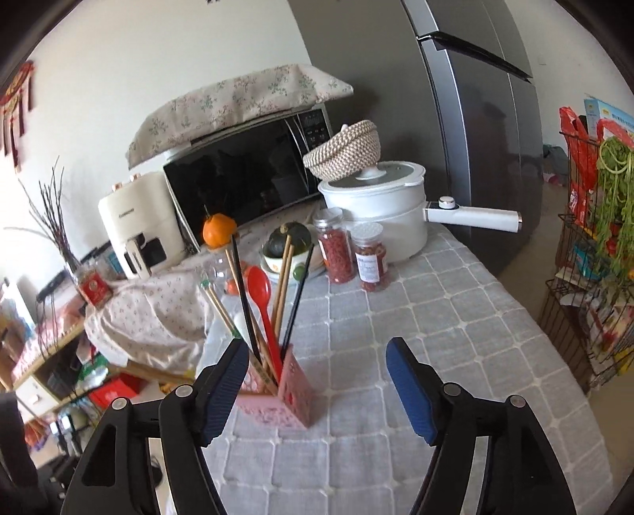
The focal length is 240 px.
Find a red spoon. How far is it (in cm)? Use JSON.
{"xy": [258, 285], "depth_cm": 26.9}
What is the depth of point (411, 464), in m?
0.20
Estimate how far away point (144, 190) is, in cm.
50.5
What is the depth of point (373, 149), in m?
0.42
